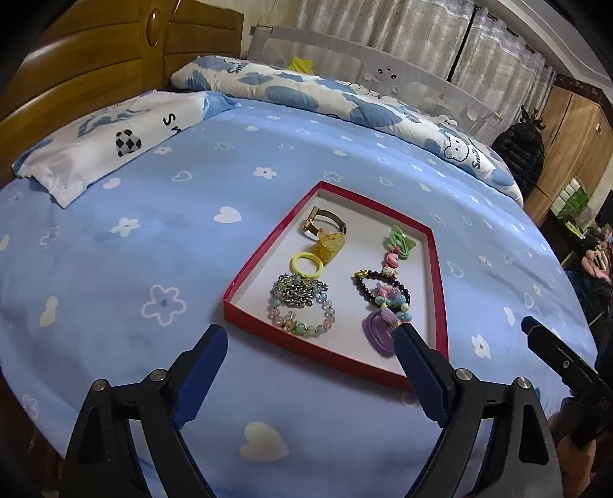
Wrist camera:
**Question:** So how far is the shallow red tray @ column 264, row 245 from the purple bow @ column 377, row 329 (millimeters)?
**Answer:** The distance is about 141mm.

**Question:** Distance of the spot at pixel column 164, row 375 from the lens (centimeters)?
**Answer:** It's about 6.6cm away.

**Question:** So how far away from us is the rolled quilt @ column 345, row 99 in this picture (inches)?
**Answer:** Around 32.0in.

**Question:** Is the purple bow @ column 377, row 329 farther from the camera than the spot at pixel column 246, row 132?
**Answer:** no

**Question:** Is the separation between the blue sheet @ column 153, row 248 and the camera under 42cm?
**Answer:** yes

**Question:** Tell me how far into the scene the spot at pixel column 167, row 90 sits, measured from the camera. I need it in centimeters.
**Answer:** 67.9cm or so.

